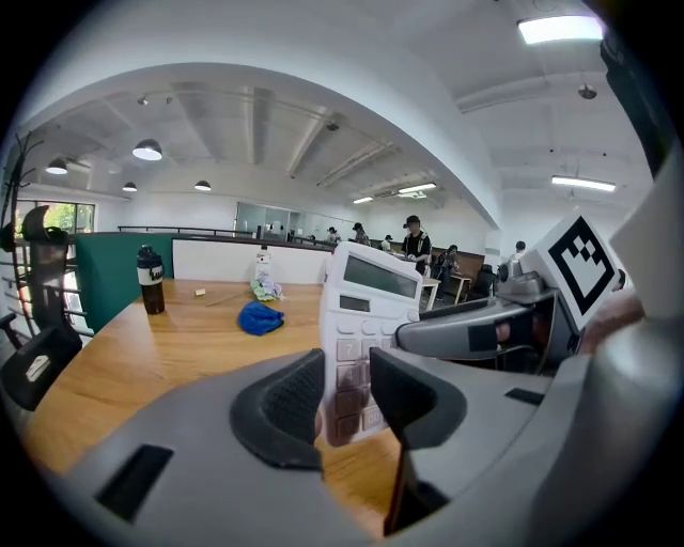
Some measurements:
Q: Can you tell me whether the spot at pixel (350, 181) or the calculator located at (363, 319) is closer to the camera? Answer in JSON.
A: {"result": "calculator located at (363, 319)"}
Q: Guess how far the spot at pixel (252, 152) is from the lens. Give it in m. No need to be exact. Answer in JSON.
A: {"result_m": 3.75}
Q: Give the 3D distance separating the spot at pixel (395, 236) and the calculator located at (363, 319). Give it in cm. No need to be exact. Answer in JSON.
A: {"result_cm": 551}
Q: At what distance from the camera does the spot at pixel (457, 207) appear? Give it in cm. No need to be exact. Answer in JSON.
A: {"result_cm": 377}
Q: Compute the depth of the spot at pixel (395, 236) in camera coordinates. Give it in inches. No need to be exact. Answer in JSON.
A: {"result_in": 204}
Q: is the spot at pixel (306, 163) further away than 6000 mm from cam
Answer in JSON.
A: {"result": false}
